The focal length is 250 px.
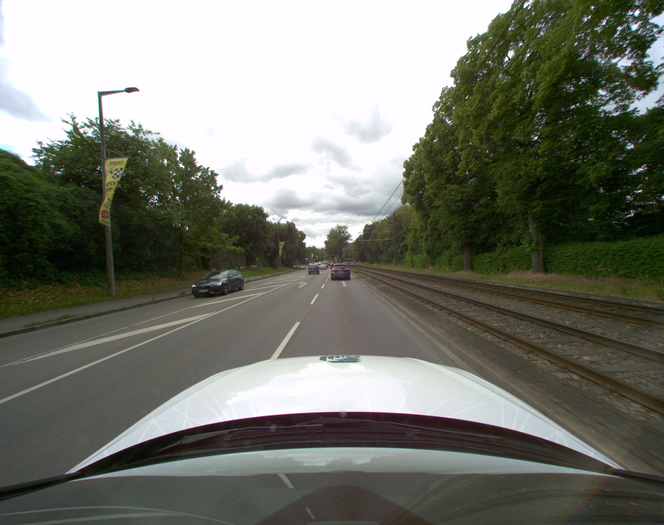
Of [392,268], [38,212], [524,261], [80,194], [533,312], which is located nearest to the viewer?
[533,312]

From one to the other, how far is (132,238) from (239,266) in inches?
866

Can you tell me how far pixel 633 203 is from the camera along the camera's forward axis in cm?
1157

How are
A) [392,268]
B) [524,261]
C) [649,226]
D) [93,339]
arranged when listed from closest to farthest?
[93,339] < [649,226] < [524,261] < [392,268]

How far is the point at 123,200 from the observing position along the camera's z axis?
17721 mm

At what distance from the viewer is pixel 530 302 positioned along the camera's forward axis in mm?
8824

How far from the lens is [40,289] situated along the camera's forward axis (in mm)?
11358

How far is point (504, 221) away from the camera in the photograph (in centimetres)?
1866

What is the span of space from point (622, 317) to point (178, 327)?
11225mm

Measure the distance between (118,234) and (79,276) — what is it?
302 centimetres

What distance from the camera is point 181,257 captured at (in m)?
22.7

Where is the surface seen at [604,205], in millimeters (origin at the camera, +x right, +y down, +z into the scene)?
(12151, -2476, 11263)

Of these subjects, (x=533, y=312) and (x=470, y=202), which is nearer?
(x=533, y=312)

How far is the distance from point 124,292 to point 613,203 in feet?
85.7

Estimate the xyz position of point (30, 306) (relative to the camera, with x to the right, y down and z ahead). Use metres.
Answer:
(-12.19, 1.78, 9.88)

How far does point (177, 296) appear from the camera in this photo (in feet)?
47.4

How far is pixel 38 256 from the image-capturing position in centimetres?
1135

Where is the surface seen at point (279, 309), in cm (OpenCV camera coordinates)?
(-197, 163, 858)

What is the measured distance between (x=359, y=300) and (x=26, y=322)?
11.4 metres

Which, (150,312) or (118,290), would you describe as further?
(118,290)

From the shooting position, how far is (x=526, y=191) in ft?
44.8

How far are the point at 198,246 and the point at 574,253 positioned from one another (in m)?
32.0

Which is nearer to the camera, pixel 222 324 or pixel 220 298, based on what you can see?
pixel 222 324
